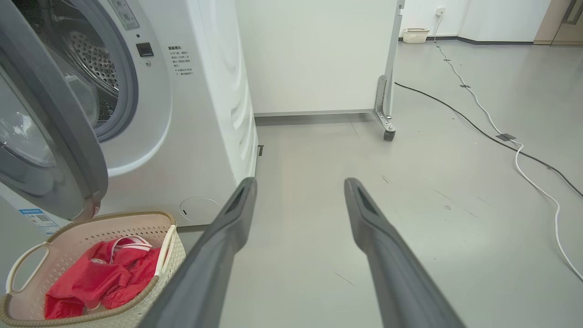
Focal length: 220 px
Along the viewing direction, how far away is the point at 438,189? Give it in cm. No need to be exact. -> 70 centimetres.
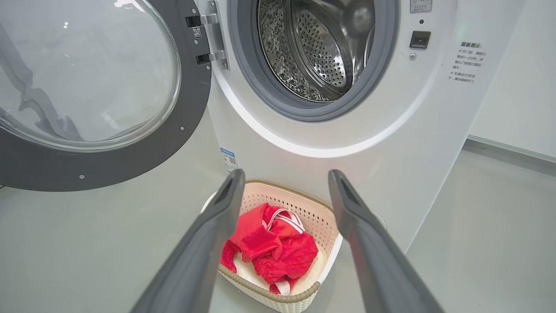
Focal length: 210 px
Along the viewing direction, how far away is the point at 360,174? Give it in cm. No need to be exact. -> 41 centimetres.
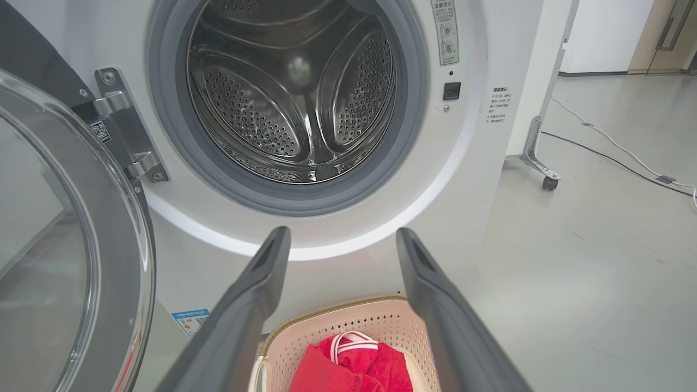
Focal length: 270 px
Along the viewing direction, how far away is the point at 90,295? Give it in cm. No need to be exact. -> 22 centimetres.
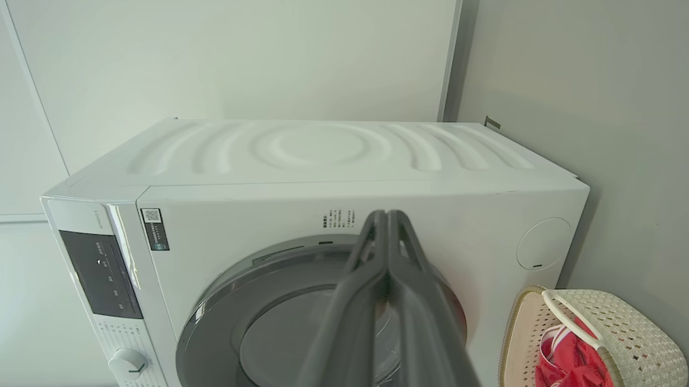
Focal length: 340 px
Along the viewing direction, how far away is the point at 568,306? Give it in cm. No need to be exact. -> 39 centimetres.
